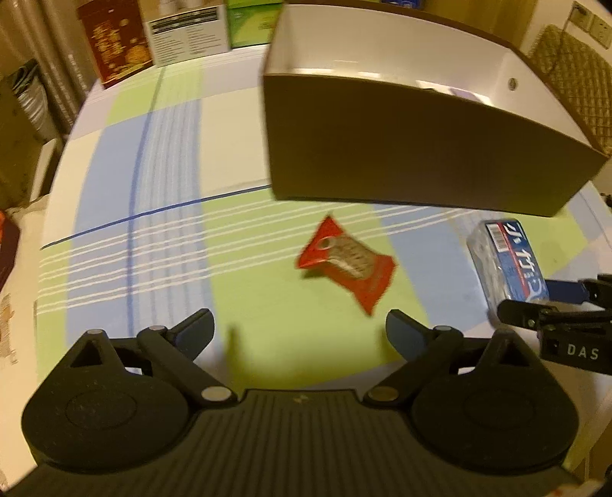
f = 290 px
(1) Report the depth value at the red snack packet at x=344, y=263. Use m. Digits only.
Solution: 0.188
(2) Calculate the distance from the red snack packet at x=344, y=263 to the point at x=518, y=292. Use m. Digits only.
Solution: 0.142
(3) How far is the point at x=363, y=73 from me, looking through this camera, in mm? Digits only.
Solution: 354
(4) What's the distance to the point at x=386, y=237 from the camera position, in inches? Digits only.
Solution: 9.1
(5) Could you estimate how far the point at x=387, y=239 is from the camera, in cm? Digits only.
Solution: 23.1
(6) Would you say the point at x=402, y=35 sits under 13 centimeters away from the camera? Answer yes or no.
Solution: no
